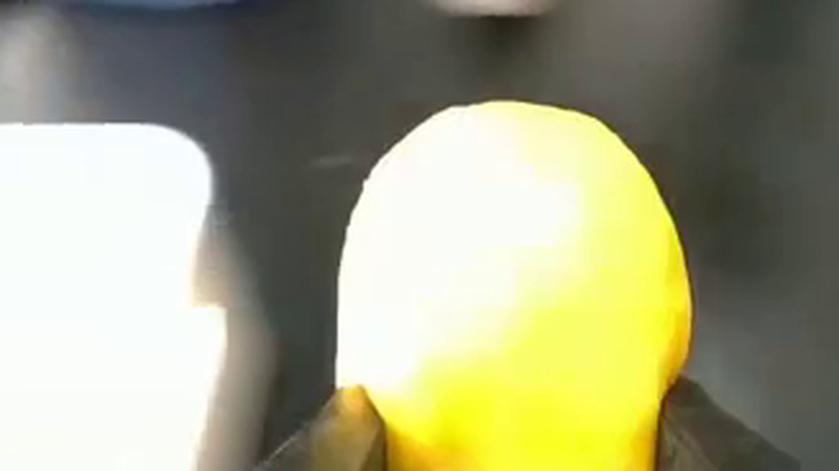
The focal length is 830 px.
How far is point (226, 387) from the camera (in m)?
0.254
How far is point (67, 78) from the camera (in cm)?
33.2
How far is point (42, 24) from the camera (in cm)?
35.1
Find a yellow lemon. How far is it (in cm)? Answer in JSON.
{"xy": [515, 313], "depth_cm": 8.8}
